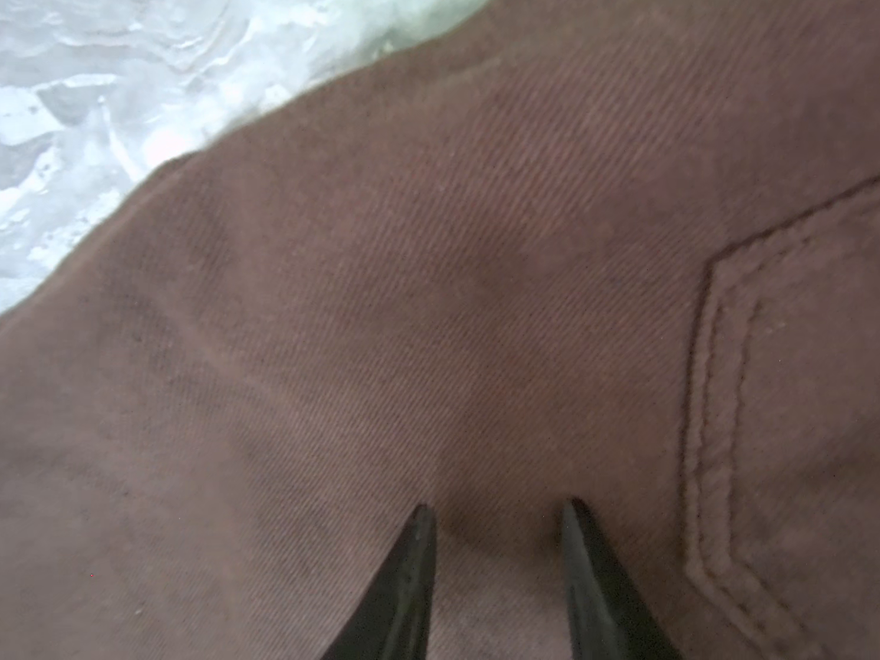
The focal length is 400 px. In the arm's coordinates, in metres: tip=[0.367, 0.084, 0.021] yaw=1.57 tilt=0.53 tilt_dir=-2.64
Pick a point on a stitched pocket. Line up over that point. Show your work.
Stitched pocket: at (877, 411)
Going straight down, the gripper lands at: (494, 524)
Error right in the image ≈ 0.080 m
Error up in the image ≈ 0.029 m
Image right, in the arm's axes = (cos(yaw), sin(yaw)) = (cos(1.57), sin(1.57)) = (0.001, 1.000)
Image up, in the arm's axes = (-sin(yaw), cos(yaw)) = (-1.000, 0.001)
Move = error right × image right + error up × image up = 0.080 × (0.001, 1.000) + 0.029 × (-1.000, 0.001) = (-0.029, 0.080) m
Goal = tip + move = (0.367, 0.084) + (-0.029, 0.080) = (0.338, 0.164) m
Distance to move = √((-0.029)² + 0.080²) = 0.085 m
Lined up before moving (within 0.02 m)? 0.085 ≥ 0.02, so no
